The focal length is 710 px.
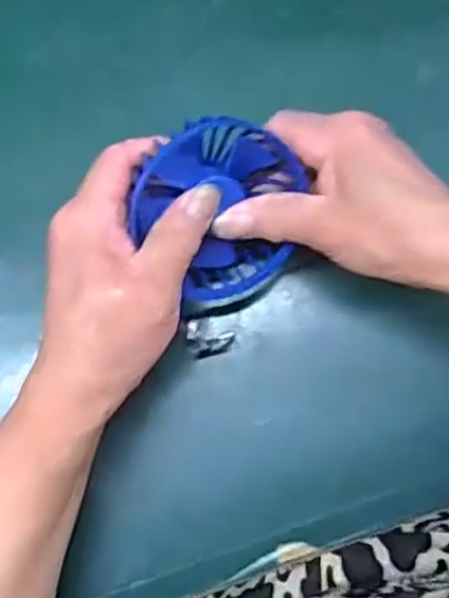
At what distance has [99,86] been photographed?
42.9 cm

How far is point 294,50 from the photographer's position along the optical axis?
42.5cm

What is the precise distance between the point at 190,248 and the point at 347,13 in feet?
0.67

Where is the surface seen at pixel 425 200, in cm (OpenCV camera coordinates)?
(8.9, -4.4, 30.6)

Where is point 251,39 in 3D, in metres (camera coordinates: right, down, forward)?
(0.017, -0.163, 0.424)

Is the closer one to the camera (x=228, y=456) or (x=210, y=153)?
(x=210, y=153)

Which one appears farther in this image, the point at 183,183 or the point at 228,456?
the point at 228,456

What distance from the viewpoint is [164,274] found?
1.045 feet

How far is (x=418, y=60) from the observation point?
0.42 meters

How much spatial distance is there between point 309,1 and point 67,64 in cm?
15.6

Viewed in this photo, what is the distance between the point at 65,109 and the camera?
1.412 feet

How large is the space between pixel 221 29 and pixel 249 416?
0.23 m

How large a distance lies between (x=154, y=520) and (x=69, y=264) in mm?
164

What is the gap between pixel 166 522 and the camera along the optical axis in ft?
1.32

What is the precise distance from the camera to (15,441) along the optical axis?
0.33 meters

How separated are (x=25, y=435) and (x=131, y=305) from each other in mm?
74

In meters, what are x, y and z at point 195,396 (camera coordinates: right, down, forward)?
(-0.015, 0.052, 0.406)

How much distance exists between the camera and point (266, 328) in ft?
1.34

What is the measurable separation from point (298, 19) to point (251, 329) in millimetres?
195

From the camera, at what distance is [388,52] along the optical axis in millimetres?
420
